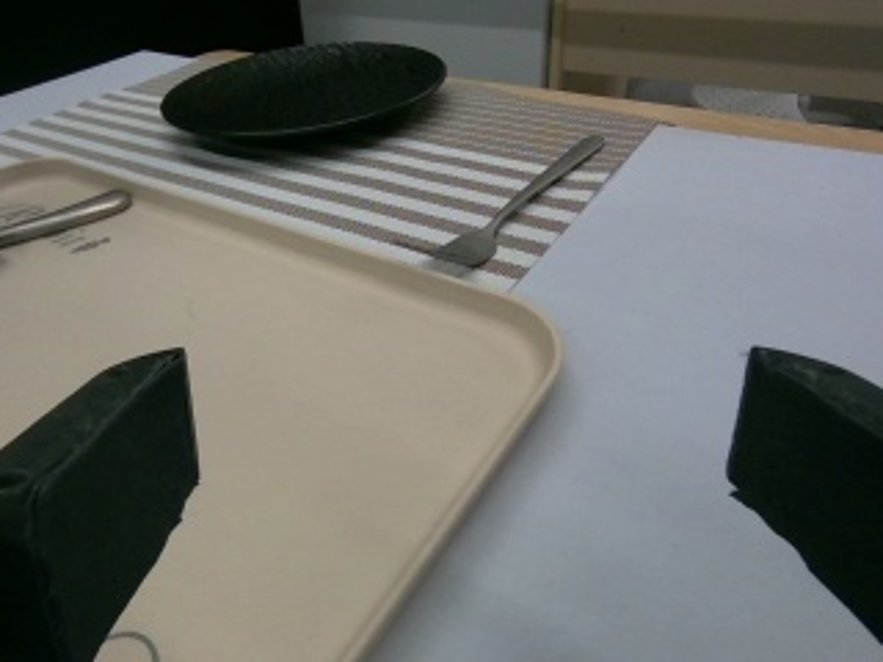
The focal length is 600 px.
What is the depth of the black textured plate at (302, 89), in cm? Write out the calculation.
True span ≈ 20.2 cm
Edges: (161, 111), (445, 70)
Span in pixels = √((445 - 161)² + (111 - 70)²) = 287 px
Depth = focal length × true span / span in pixels = 600 × 20.2 / 287 = 42.2 cm
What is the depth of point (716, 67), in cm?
123.0
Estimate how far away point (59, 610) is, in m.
0.061
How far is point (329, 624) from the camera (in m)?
0.150
